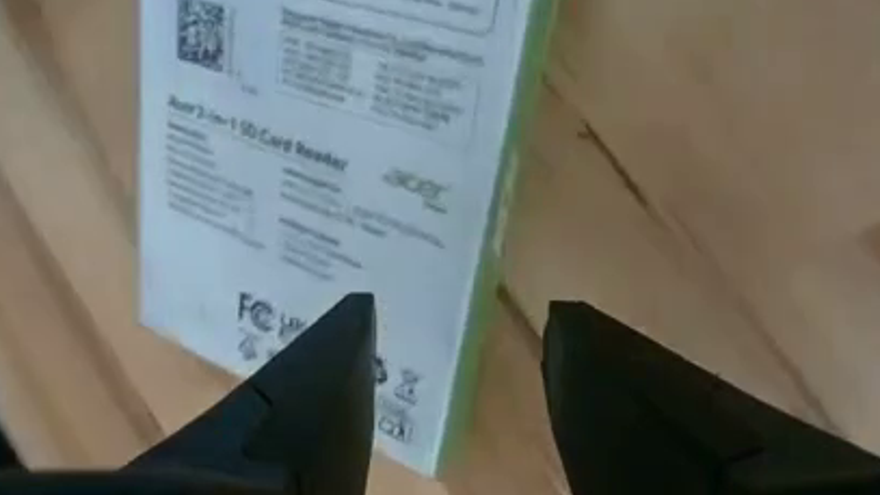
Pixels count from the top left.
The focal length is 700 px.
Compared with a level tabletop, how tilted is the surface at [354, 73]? 1 degree
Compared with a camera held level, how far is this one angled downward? 56 degrees
